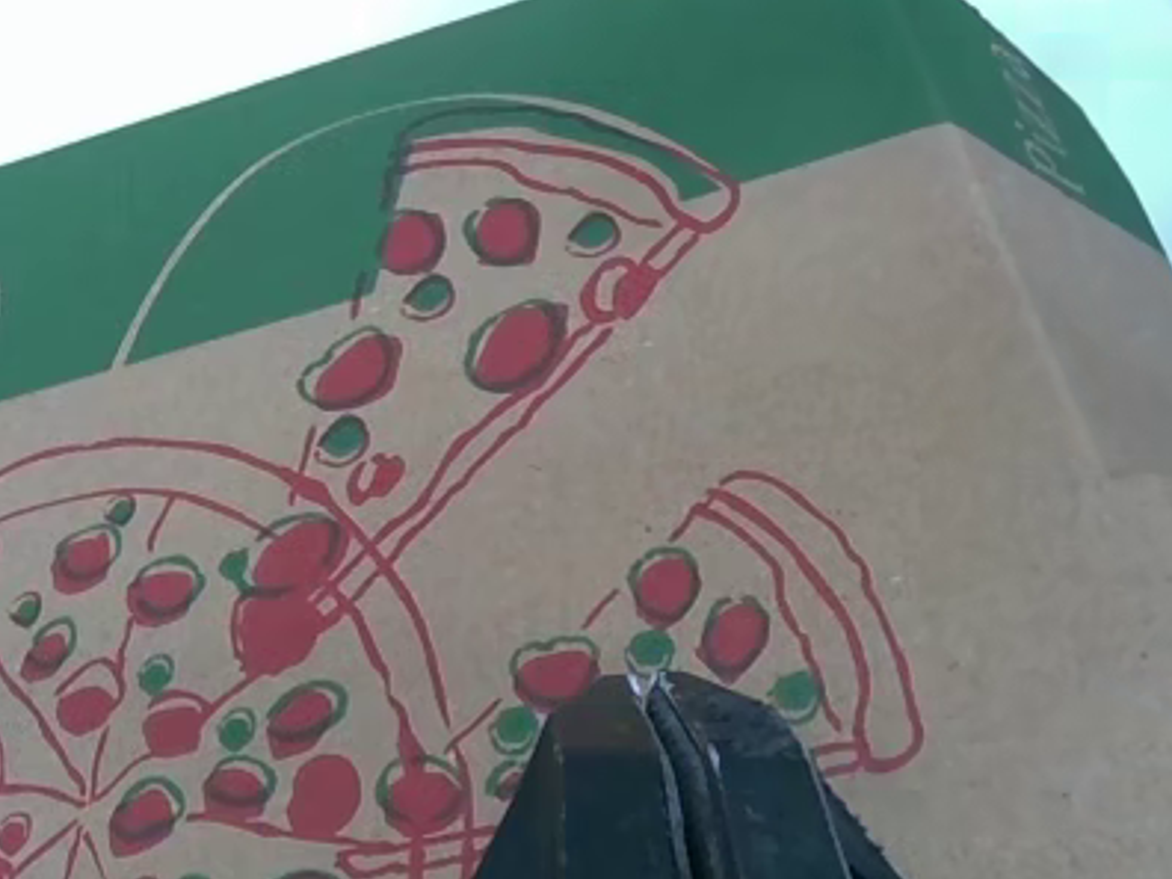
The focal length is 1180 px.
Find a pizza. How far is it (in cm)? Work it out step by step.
Position in the image: (531, 223)
Endpoints: (297, 418), (598, 113)
Apparent size = √((598 - 297)² + (418 - 113)²) = 429 px
Actual size ≈ 5.3 cm
Distance = focal length × actual size / apparent size = 1180 × 5.3 / 429 = 14.6 cm
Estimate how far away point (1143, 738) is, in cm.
9.4
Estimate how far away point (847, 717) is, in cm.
10.2
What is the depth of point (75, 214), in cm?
16.3
